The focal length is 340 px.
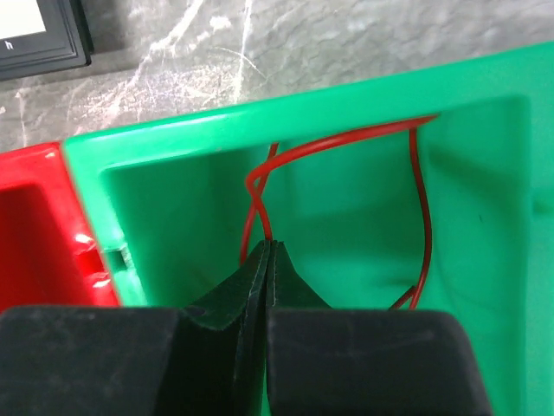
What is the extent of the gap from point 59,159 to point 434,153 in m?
0.129

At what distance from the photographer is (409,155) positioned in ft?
0.501

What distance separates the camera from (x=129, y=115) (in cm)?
16.4

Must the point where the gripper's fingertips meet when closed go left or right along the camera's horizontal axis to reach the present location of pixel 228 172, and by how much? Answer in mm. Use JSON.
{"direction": "left", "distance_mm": 20}

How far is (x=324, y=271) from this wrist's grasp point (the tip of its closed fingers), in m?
0.041

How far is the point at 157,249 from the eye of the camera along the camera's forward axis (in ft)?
0.341

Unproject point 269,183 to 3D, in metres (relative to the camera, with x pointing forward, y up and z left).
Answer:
(0.164, 0.011, 0.007)

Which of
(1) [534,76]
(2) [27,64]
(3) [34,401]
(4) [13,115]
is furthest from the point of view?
(4) [13,115]

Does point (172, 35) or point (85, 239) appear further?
point (172, 35)

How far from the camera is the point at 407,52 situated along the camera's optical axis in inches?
5.61

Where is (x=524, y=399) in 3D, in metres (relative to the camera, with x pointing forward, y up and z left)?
(0.103, -0.059, -0.074)

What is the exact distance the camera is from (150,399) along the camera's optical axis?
0.095 feet

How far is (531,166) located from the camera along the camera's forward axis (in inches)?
3.13

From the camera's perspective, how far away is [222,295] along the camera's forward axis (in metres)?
0.086

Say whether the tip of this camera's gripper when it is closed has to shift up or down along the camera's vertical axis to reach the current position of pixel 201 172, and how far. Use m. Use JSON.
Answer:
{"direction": "up", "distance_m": 0.033}

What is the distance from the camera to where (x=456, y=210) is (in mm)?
126

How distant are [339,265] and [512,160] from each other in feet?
0.337

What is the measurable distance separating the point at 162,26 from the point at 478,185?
5.62 inches

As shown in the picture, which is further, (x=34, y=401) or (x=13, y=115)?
(x=13, y=115)

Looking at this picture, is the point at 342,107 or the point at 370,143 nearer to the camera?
the point at 342,107

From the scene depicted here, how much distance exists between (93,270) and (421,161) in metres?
0.133

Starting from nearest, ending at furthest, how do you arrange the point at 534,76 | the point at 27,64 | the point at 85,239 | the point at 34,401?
the point at 34,401
the point at 534,76
the point at 85,239
the point at 27,64

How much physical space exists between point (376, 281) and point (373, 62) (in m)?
0.105

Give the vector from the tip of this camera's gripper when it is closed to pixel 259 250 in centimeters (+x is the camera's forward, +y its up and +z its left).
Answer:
(-2.0, 0.2, 0.4)

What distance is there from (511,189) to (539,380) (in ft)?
0.194

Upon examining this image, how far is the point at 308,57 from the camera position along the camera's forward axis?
147 millimetres

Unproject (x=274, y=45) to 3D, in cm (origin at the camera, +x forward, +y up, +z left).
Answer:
(14.7, 7.0, 0.4)
